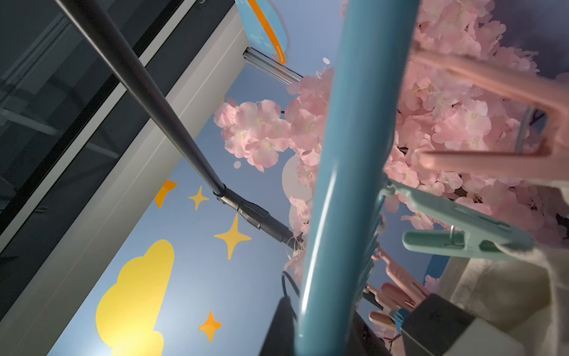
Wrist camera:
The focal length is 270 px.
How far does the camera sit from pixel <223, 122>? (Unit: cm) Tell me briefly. Approximately 29.2 centimeters.
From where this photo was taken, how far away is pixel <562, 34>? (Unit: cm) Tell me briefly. It's about 28.2 centimeters away.
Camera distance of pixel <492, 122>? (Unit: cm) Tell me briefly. Somewhere near 26.3 centimeters.
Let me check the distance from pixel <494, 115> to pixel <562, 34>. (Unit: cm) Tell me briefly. They're about 14.3 centimeters apart.
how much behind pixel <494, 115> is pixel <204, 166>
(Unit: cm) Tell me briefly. Roughly 11.2 centimeters.
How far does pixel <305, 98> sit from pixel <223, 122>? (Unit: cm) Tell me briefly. It's about 9.0 centimeters.
